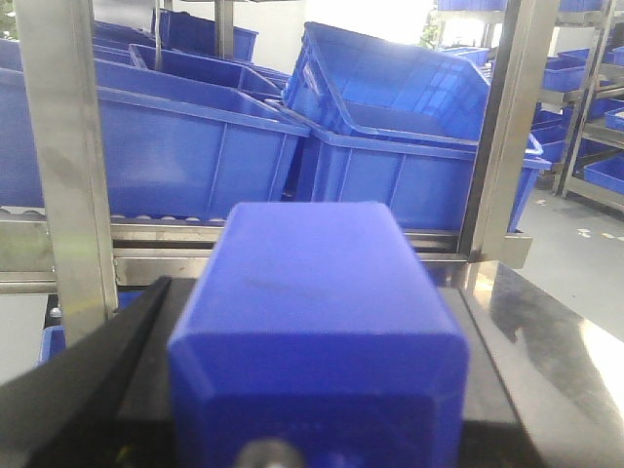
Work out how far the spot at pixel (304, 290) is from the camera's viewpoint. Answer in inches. about 3.1 inches
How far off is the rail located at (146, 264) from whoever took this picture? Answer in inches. about 23.8 inches
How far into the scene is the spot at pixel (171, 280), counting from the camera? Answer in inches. about 4.5 inches
